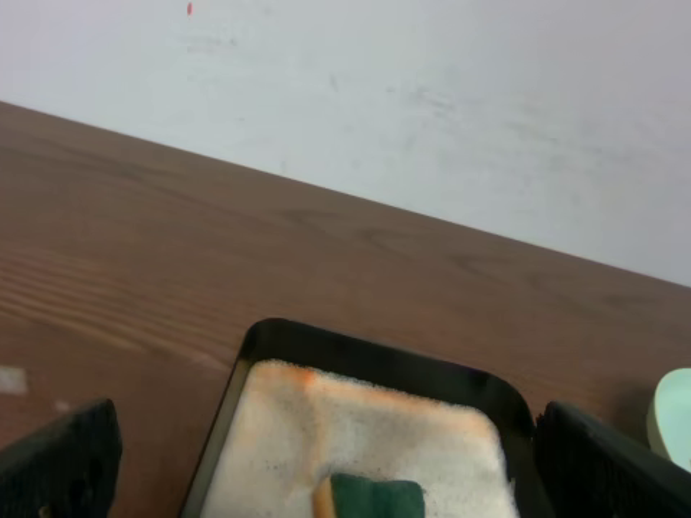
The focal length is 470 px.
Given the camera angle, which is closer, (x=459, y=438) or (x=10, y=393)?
(x=10, y=393)

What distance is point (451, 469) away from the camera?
29.1 cm

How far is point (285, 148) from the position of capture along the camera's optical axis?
1.817ft

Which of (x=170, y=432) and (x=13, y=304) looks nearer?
(x=170, y=432)

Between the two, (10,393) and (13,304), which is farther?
(13,304)

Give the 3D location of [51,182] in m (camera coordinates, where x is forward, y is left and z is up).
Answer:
(0.432, 0.280, 0.073)

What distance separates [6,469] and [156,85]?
53.1cm

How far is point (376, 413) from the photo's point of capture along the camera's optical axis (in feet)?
1.002

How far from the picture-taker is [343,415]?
11.71 inches

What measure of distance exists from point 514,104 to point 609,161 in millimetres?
141

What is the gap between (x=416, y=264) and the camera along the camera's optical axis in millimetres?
495

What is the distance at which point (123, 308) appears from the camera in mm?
325

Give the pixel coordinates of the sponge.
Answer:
(372, 498)

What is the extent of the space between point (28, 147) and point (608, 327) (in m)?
0.636

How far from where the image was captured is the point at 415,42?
19.28 inches

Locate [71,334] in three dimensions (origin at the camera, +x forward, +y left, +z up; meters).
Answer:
(0.293, 0.177, -0.049)

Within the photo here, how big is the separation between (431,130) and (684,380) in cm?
34.1

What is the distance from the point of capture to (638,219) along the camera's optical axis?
60.0cm
